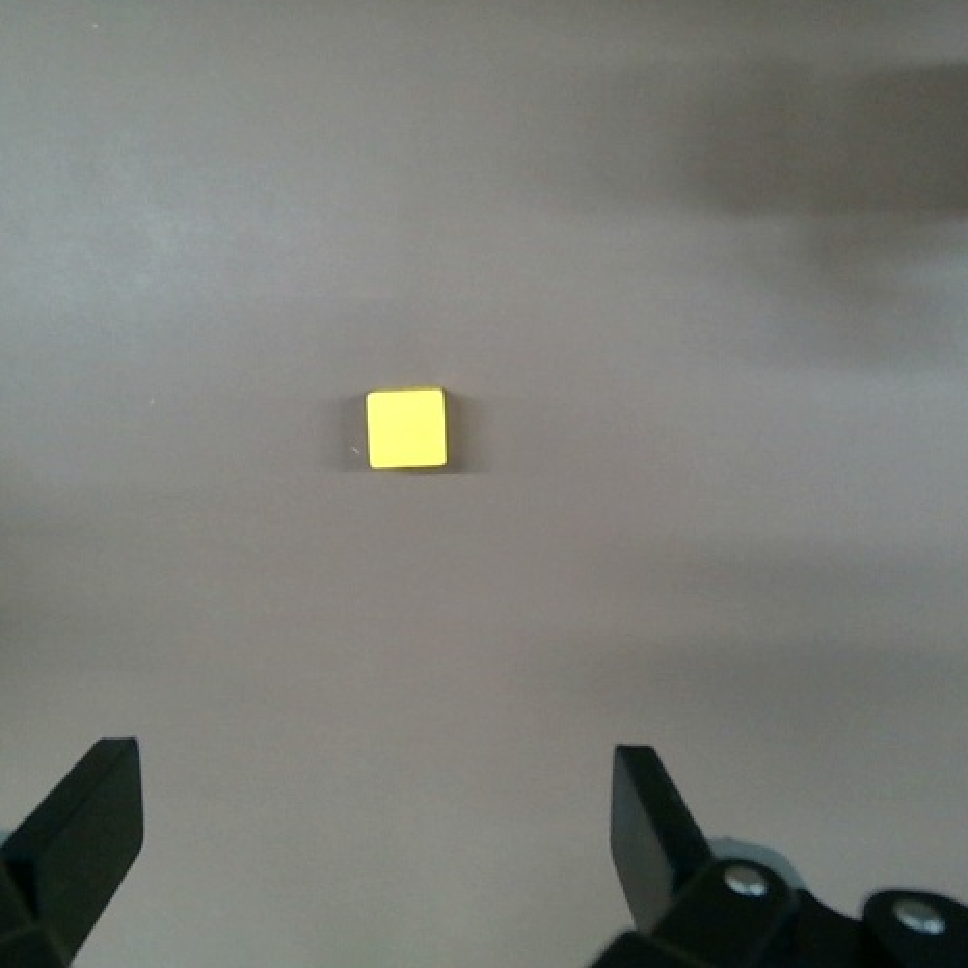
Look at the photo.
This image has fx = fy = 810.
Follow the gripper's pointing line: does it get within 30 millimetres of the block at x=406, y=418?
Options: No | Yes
No
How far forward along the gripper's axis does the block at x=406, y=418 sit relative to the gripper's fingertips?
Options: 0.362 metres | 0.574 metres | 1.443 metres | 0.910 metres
0.362 metres
